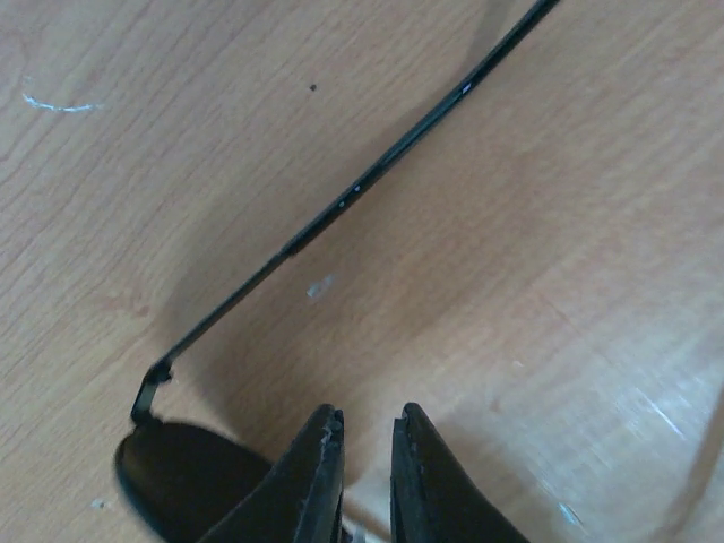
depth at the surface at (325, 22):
11 cm.
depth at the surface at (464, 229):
11 cm.
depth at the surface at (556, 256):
11 cm.
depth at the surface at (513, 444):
11 cm.
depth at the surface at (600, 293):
11 cm.
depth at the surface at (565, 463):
11 cm.
